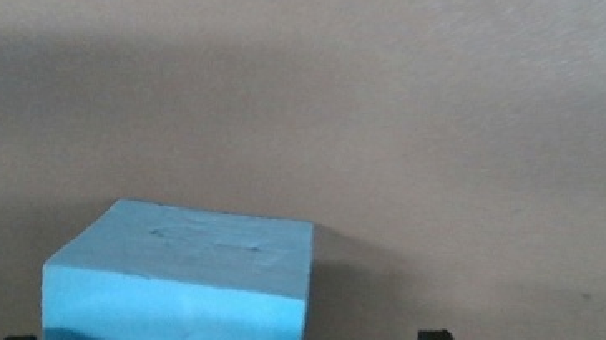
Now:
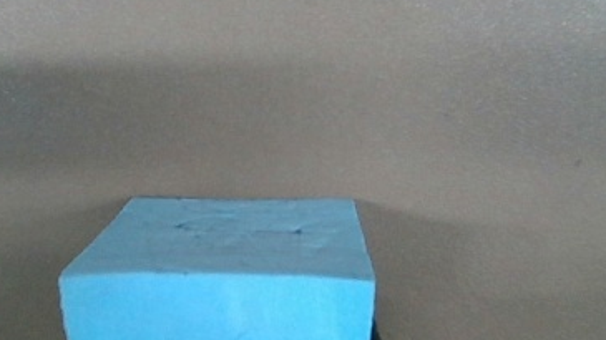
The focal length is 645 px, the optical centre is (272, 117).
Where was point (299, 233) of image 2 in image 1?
[261, 247]
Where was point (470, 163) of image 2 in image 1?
[421, 200]
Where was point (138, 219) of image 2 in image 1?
[124, 219]
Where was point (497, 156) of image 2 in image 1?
[445, 197]
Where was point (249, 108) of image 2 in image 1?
[233, 130]
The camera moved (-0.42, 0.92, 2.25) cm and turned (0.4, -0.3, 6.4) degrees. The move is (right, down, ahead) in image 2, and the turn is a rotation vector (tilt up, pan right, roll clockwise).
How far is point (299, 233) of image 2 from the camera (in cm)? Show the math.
Match in image 1: (261, 247)
Lens distortion: small
With the camera's turn undone = (261, 247) rotated by (-0.4, 0.3, -6.4) degrees = (279, 252)
Shift in x = 279 - 299 = -20 px
Pixels from centre = 279 - 272 = 7 px
Depth = (focal length · move right - pixels from centre · move ahead) / shift = (645 · (-0.42) - 7 · 2.25) / (-20) = (-270.9 - 15.75) / (-20) = -286.65 / (-20) = 14.3 cm
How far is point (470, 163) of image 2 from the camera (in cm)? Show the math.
Match in image 1: (421, 200)
Lens distortion: small
With the camera's turn undone = (421, 200) rotated by (-0.4, 0.3, -6.4) degrees = (433, 187)
Shift in x = 433 - 470 = -37 px
Pixels from centre = 433 - 272 = 161 px
Depth = (focal length · move right - pixels from centre · move ahead) / shift = (645 · (-0.42) - 161 · 2.25) / (-37) = (-270.9 - 362.25) / (-37) = -633.15 / (-37) = 17.1 cm
